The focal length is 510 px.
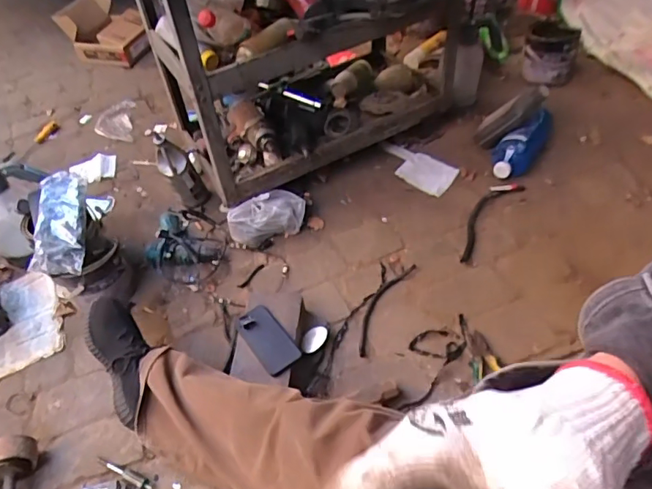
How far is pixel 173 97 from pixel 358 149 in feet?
1.574

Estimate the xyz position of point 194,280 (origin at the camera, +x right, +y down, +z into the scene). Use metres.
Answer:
(-0.301, 0.081, 1.143)

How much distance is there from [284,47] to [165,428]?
73.9cm

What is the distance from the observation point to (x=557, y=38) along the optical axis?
1.635 m

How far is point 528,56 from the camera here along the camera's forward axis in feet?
5.125

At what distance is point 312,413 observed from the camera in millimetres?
660

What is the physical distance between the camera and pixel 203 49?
3.278ft

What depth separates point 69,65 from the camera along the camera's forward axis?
167.8 cm

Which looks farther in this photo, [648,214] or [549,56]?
[549,56]

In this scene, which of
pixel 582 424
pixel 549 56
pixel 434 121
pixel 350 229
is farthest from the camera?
pixel 549 56

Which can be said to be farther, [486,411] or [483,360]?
[483,360]

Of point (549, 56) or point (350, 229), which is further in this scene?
point (549, 56)

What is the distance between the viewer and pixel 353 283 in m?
1.167

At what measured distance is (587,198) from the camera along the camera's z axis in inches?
52.50

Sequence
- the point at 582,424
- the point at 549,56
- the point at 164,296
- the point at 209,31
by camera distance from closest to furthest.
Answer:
the point at 582,424
the point at 209,31
the point at 164,296
the point at 549,56

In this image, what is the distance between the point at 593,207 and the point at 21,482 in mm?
1370

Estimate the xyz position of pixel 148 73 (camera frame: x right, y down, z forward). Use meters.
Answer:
(-0.578, -0.557, 1.602)

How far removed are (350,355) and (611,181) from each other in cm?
85.1

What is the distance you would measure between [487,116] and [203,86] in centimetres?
88.1

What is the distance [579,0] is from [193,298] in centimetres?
183.1

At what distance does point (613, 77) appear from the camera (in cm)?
167.6

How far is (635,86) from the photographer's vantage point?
1.655 metres

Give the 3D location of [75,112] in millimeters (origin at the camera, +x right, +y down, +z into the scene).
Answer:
(-782, -412, 1521)
